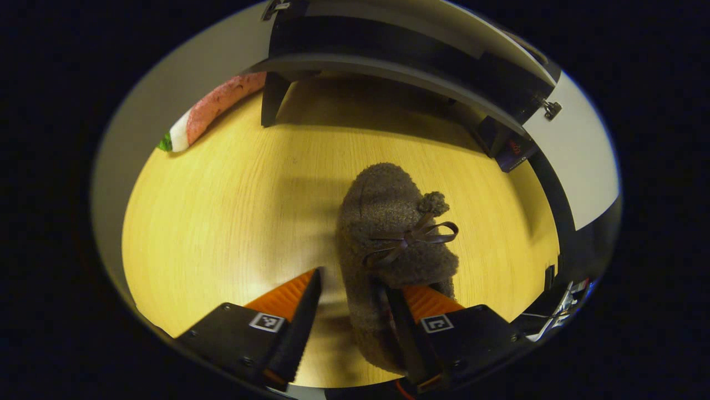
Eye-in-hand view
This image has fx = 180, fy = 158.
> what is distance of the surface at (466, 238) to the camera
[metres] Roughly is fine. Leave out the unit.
0.22
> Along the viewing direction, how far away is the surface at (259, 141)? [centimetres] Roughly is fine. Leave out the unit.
23
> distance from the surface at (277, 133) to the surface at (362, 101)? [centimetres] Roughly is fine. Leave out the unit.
20
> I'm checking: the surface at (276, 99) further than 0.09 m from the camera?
Yes.
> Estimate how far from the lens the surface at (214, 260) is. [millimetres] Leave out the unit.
144
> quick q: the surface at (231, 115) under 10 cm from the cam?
No.
